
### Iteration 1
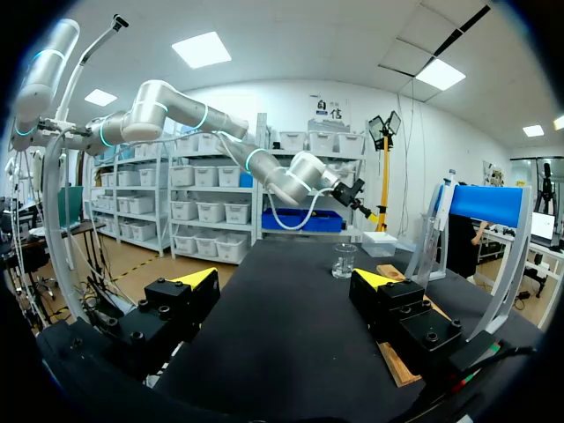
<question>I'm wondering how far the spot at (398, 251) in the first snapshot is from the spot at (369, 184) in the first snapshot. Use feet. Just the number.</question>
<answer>6.3</answer>
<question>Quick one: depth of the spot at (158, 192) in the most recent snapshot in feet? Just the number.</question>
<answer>6.6</answer>

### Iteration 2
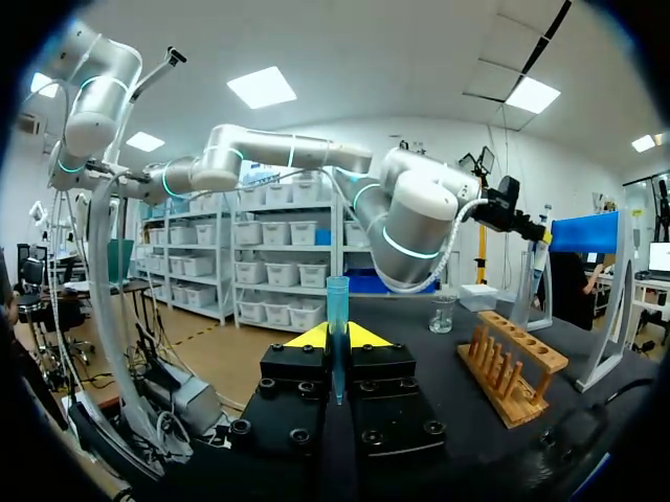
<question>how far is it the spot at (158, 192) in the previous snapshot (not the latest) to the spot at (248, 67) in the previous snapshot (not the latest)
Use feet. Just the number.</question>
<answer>6.8</answer>
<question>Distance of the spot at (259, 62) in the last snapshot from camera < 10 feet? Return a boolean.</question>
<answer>true</answer>
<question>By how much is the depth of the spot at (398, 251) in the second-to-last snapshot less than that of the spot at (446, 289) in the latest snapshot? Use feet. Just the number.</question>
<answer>4.2</answer>
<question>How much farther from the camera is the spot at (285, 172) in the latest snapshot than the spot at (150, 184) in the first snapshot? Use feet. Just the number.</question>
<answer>2.3</answer>
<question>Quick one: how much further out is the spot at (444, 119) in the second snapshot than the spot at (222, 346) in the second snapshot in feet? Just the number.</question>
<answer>2.0</answer>
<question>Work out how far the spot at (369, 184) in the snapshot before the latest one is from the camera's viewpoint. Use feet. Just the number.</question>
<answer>7.7</answer>
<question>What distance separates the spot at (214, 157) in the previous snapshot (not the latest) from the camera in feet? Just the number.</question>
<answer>7.4</answer>
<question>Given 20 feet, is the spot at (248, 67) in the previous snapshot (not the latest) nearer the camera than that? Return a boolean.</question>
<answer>true</answer>
